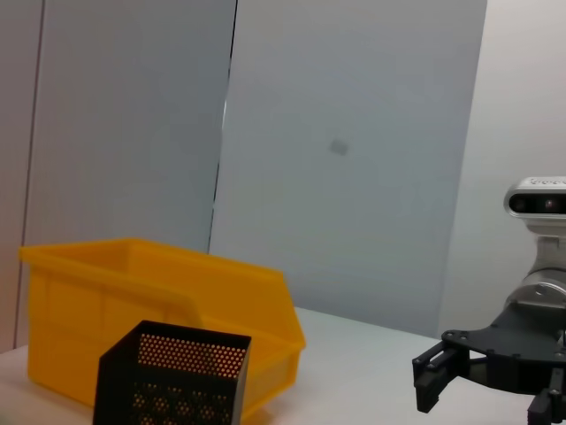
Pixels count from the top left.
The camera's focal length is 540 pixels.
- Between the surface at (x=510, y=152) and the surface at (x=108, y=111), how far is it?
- Approx. 103.0 cm
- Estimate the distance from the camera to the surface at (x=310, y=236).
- Approx. 91.3 cm
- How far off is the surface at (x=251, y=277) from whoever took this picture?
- Approx. 50.7 cm
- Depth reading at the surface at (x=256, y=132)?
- Approx. 91.1 cm
